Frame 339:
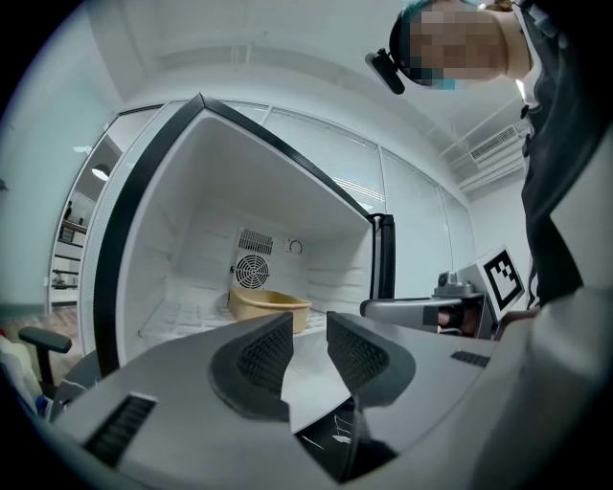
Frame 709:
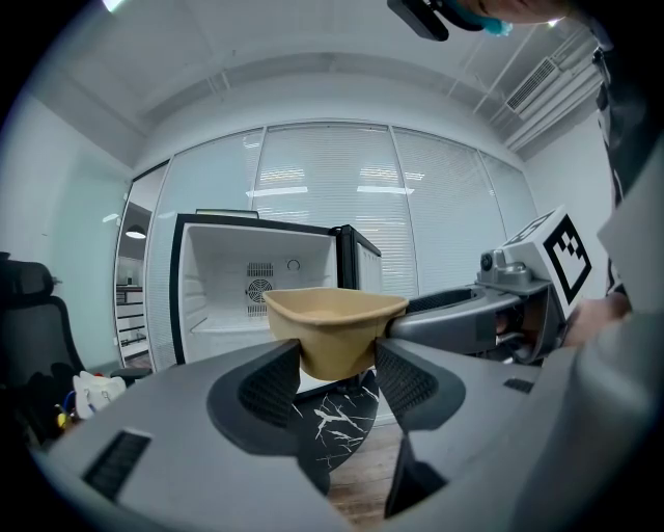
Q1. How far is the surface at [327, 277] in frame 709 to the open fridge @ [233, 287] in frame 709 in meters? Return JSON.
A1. {"value_m": 0.323}

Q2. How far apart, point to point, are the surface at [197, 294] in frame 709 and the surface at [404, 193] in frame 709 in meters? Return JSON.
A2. {"value_m": 1.266}

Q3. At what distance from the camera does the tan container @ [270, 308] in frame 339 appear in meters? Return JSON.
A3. {"value_m": 0.179}

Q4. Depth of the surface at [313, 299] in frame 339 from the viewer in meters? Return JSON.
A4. {"value_m": 0.403}

